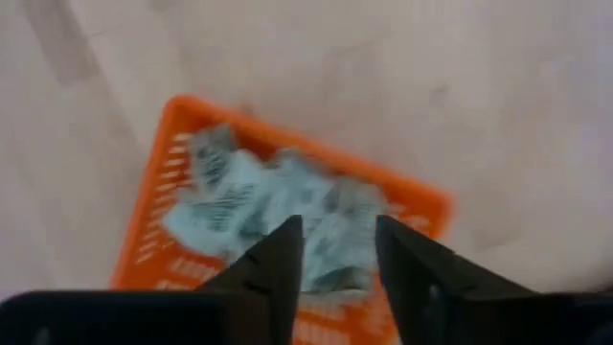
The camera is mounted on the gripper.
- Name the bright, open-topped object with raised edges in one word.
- Basket
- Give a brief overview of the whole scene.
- A blurry view looks down on an orange basket holding crumpled, pale grey-green material, resting on a light beige surface. Dark gripper fingers reach in from the bottom of the frame.
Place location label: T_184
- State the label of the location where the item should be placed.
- T_184
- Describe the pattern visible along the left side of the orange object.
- It has a row of small slots or holes that show as lighter marks.
- How far into the scene is the orange bin near x=168, y=163, counting from the camera? Reply in plain English.
- Its depth is about 0.164m.
